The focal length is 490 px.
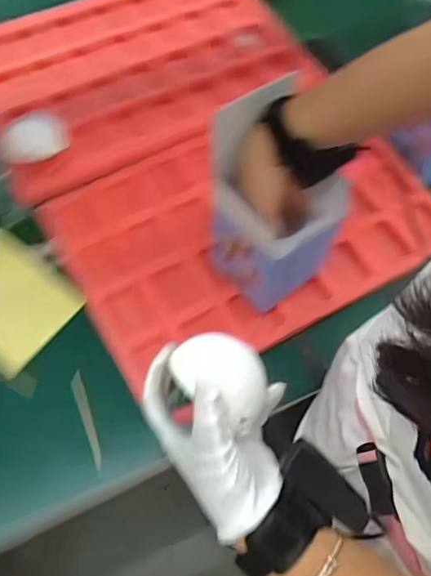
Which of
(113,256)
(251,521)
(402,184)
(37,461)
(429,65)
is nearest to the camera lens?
(251,521)

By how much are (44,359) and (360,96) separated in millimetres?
454

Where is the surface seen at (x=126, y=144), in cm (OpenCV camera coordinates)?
(-13.1, -20.9, 71.8)

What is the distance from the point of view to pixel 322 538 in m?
0.33

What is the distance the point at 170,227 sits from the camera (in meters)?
0.67

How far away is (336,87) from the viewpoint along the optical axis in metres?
0.43

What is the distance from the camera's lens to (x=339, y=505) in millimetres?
339

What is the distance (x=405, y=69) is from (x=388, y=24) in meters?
0.86

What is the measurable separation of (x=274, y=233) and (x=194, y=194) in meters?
0.21

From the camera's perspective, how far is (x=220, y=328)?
611 mm

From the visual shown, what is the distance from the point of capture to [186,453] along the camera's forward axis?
346mm

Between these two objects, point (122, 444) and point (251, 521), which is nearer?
point (251, 521)

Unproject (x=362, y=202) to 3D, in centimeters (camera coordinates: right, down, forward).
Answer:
(20.8, -12.0, 69.9)

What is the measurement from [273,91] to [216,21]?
17.87 inches

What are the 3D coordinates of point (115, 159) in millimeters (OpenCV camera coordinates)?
(-143, -181, 697)

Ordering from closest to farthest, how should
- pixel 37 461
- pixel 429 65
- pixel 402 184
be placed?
pixel 429 65 → pixel 402 184 → pixel 37 461

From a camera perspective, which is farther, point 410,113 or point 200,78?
point 200,78

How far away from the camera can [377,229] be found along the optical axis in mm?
689

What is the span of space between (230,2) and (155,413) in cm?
78.4

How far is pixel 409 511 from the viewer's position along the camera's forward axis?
0.33 m

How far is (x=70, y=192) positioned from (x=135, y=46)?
0.31 m

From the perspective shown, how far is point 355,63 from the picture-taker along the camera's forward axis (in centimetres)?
41.5
